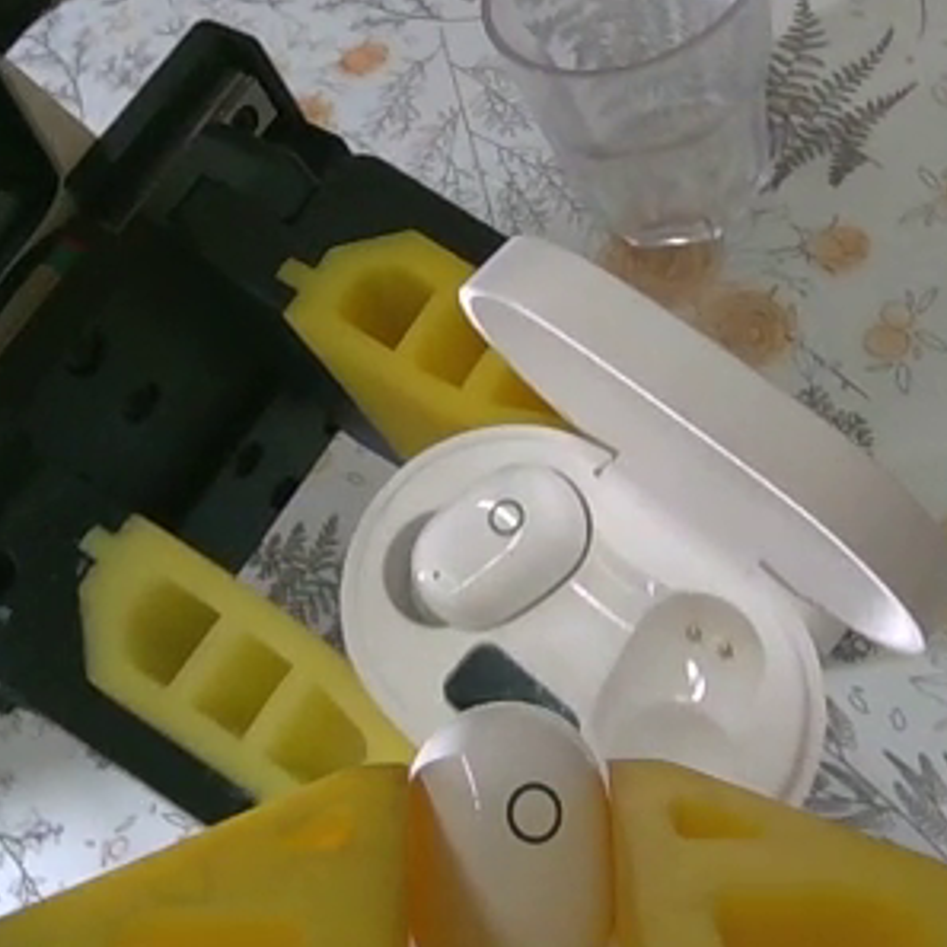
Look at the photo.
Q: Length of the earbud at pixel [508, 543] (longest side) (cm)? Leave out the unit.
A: 2.2
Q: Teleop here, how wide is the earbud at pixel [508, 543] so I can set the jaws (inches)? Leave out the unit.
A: 0.6
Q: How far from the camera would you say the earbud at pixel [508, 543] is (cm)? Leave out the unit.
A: 13.9
